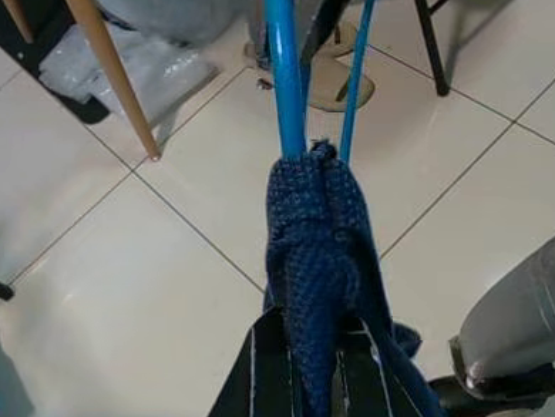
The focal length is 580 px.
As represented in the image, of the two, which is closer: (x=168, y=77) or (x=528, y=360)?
(x=528, y=360)

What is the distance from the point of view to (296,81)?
0.114 m

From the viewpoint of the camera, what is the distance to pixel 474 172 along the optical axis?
1111 mm

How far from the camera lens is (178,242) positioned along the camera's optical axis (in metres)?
1.198

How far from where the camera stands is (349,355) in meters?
0.081

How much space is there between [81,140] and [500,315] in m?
1.157

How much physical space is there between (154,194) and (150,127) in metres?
0.147

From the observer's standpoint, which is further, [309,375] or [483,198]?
[483,198]

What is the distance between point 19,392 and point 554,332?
103.7 cm

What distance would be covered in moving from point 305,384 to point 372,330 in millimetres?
19

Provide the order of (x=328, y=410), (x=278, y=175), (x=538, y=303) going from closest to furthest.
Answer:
(x=328, y=410) → (x=278, y=175) → (x=538, y=303)

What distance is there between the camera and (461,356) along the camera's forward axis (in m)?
0.611

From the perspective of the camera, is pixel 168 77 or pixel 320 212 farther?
pixel 168 77

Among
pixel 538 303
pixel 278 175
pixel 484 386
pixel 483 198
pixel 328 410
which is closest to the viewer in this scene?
pixel 328 410

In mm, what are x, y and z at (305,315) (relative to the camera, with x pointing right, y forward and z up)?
(4, 84, -16)

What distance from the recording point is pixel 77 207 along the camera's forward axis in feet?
4.318

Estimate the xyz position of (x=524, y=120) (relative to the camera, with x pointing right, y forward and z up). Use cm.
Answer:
(47.6, 114.0, 16.9)

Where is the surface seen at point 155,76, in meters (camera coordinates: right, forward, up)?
(-0.286, 1.372, 0.309)

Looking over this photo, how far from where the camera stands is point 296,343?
83 mm

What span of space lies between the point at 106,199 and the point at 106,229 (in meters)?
0.079

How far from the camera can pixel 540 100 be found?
3.777 ft

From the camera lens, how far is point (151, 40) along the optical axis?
146.6 centimetres

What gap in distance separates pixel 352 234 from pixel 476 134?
1133 mm
